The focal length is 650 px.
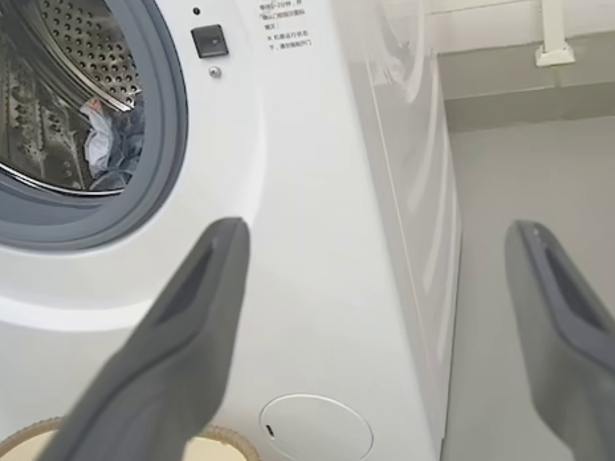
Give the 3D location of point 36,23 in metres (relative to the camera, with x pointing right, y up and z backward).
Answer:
(-0.361, 0.277, -0.875)

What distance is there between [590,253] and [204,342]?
87.8 centimetres

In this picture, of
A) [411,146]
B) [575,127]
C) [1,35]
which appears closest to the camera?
[411,146]

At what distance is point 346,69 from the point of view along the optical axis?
1.375 ft

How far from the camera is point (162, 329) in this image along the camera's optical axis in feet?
0.286

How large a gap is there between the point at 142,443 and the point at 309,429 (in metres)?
0.586

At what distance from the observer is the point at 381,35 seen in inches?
19.95

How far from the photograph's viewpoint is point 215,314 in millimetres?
90

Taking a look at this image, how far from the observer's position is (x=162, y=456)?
0.254ft

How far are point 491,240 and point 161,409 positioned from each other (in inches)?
36.13

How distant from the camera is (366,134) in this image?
450 millimetres

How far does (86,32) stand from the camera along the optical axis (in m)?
0.865

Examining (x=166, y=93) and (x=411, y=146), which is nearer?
(x=166, y=93)

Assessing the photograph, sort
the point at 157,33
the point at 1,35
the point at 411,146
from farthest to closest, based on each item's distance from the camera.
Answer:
the point at 1,35 → the point at 411,146 → the point at 157,33

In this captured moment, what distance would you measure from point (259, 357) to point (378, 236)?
17.8 cm

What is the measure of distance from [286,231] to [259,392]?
0.193m

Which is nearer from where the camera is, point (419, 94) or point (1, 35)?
point (419, 94)

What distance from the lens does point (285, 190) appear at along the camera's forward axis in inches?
18.88

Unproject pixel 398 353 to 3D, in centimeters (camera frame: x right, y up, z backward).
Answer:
(7.6, -10.2, -54.9)

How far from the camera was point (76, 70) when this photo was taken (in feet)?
2.969

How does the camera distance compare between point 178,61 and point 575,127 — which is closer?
point 178,61

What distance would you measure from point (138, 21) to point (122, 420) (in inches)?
16.54

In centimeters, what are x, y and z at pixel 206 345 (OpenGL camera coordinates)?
(-1.3, -1.5, -8.7)
